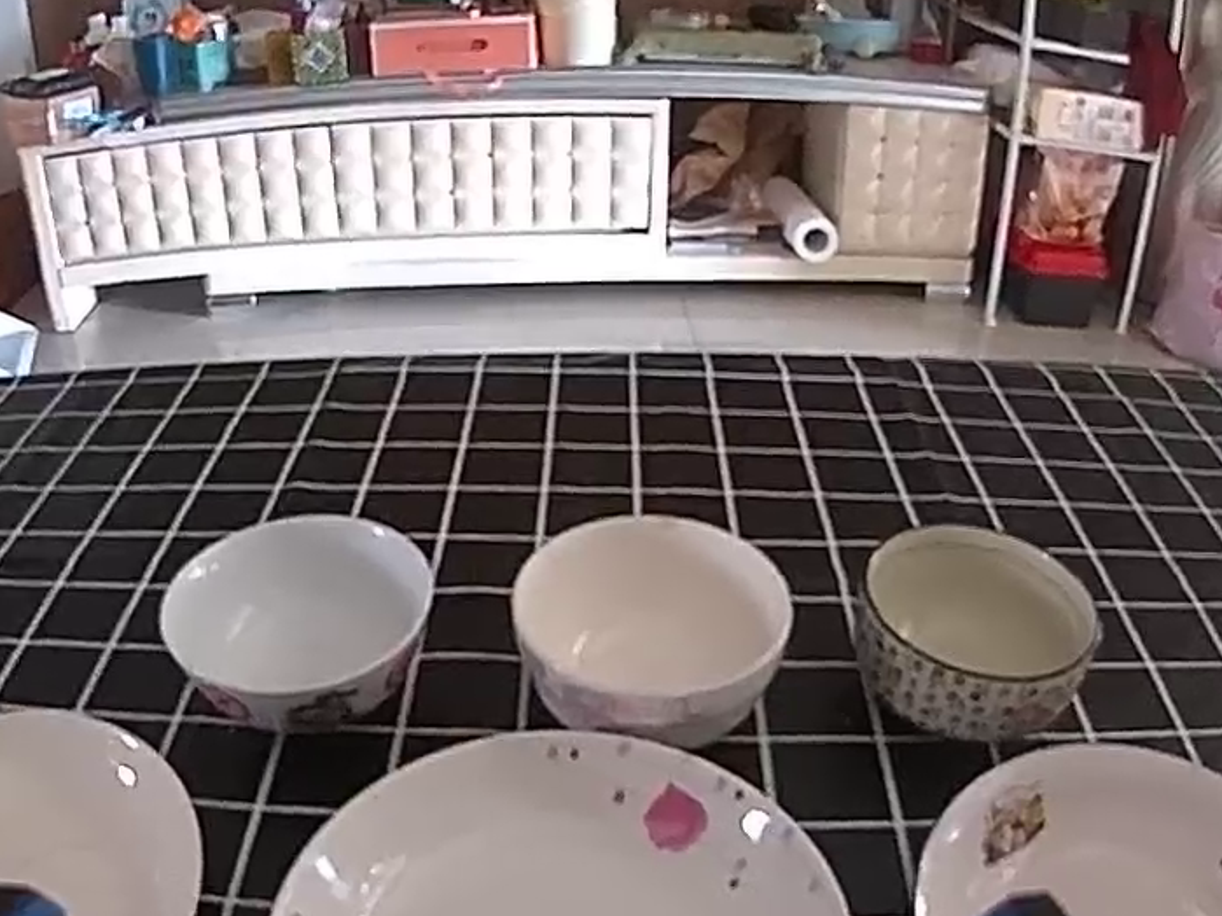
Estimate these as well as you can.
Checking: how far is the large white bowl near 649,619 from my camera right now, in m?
0.452 m
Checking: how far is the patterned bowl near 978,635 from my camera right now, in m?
0.438 m
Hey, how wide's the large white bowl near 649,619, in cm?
10.8 cm
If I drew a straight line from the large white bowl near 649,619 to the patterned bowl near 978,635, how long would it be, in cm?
14.6 cm
